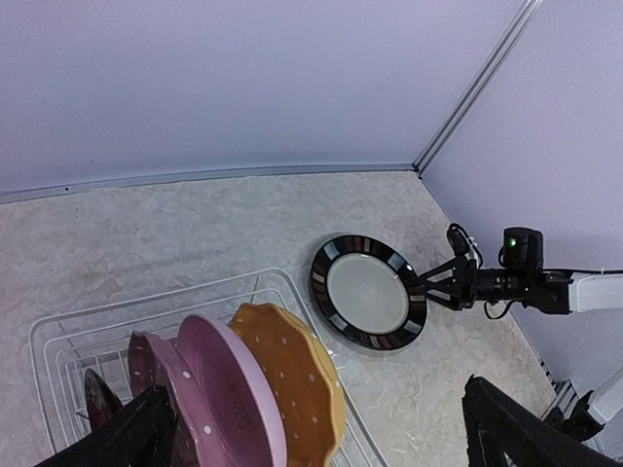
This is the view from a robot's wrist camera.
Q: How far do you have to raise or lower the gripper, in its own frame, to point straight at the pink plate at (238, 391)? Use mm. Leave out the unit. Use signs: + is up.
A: -134
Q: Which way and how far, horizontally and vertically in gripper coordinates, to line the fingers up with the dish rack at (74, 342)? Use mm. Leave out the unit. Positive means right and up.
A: -307, -195
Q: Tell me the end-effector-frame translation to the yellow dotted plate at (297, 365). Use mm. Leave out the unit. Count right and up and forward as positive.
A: -14, -147, 149
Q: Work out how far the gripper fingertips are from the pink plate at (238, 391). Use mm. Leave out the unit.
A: 181
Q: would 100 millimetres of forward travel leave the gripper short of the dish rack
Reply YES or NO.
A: YES
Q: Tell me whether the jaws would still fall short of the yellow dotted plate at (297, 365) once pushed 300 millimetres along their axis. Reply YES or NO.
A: NO
